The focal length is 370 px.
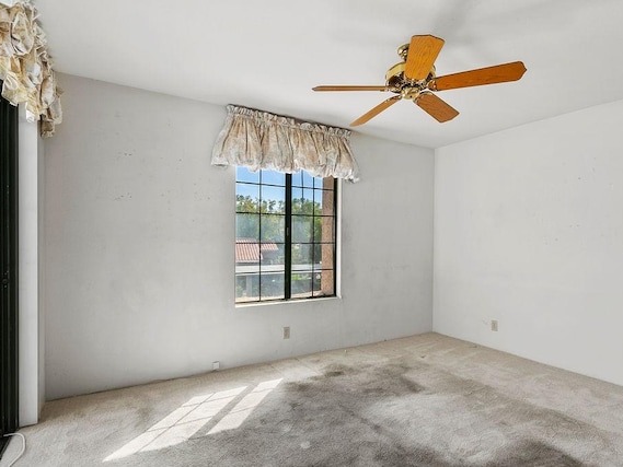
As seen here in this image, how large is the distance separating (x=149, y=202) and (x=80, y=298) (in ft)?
3.03

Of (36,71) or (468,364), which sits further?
(468,364)

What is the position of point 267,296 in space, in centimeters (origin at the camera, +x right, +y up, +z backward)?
(-46, -67, -390)

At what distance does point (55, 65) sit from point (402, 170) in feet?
12.0

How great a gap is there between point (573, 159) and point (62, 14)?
428cm

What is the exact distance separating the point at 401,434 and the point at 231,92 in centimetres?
298

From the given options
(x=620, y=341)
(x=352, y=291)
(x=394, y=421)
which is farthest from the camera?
(x=352, y=291)

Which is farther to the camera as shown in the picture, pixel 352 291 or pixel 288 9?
pixel 352 291

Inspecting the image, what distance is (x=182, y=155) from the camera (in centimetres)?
337

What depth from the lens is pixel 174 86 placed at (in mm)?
3144

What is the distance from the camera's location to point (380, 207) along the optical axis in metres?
4.57

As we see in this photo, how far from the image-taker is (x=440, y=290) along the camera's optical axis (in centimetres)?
491

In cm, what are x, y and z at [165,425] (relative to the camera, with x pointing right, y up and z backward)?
(-98, -130, -252)

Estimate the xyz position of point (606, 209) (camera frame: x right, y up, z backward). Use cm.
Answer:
(273, 22, -330)

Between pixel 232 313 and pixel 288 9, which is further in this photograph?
pixel 232 313

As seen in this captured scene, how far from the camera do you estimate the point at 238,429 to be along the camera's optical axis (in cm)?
247

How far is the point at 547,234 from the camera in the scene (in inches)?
148

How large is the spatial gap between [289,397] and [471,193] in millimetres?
3256

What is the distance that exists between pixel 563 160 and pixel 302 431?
351 centimetres

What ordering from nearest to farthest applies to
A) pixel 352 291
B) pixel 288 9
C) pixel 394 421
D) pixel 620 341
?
pixel 288 9
pixel 394 421
pixel 620 341
pixel 352 291

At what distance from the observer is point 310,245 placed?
4.19 metres

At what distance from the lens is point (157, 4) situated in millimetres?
2094

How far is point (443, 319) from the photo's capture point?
191 inches
